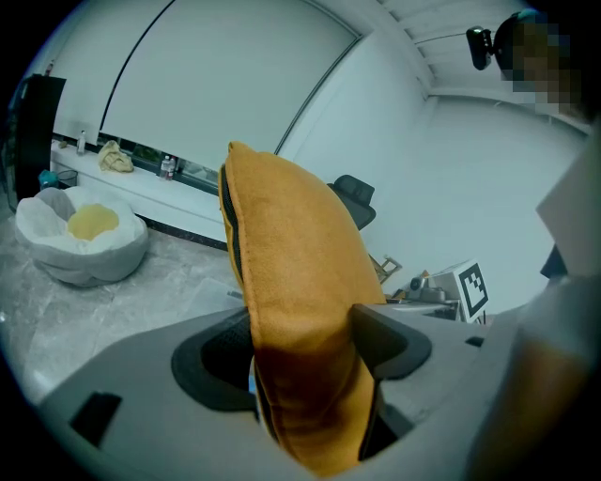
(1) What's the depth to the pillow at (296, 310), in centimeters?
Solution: 8 centimetres
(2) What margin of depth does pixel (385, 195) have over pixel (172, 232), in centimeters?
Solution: 37 centimetres
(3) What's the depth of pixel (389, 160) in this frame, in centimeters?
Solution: 122 centimetres
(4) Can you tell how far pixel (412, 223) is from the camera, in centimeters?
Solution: 103 centimetres
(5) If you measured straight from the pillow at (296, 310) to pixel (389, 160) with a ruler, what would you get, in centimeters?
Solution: 167 centimetres
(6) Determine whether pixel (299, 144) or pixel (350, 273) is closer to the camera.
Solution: Pixel (350, 273)
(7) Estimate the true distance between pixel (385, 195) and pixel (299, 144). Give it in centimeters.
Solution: 98 centimetres
